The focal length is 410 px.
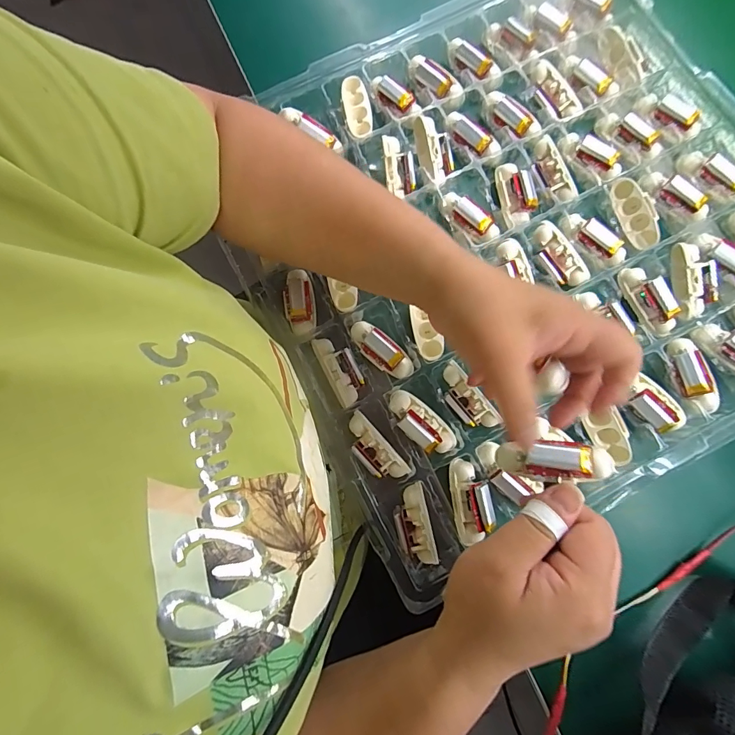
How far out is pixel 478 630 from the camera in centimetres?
21.4

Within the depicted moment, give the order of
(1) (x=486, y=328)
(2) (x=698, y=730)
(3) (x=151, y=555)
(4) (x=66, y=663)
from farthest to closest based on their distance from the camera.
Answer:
(2) (x=698, y=730)
(1) (x=486, y=328)
(3) (x=151, y=555)
(4) (x=66, y=663)

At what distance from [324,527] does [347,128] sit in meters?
0.344

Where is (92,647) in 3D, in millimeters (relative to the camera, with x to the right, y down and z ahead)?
(-106, 108, 159)

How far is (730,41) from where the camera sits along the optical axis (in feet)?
4.510

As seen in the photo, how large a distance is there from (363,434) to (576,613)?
18.1 centimetres

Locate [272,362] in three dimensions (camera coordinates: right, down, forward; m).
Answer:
(-0.056, -0.003, 0.243)

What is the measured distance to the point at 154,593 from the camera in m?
0.181

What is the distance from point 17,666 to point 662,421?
1.317ft

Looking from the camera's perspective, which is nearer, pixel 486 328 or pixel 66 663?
pixel 66 663

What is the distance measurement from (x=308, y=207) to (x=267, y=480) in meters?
0.171

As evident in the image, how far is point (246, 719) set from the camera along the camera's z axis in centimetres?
18.4

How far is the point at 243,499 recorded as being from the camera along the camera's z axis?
21.5cm

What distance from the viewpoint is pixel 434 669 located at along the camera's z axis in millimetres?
234

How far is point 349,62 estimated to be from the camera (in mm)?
382

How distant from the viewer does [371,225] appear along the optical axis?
249 mm

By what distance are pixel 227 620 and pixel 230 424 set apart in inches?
3.60

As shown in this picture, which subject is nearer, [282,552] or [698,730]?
[282,552]

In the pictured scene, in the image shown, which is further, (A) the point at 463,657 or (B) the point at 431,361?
(B) the point at 431,361

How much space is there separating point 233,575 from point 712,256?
435 millimetres

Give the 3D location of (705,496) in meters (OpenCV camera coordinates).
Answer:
(0.329, 0.126, 0.398)

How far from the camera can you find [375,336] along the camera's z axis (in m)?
0.341

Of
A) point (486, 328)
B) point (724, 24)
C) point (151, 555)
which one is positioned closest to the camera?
point (151, 555)
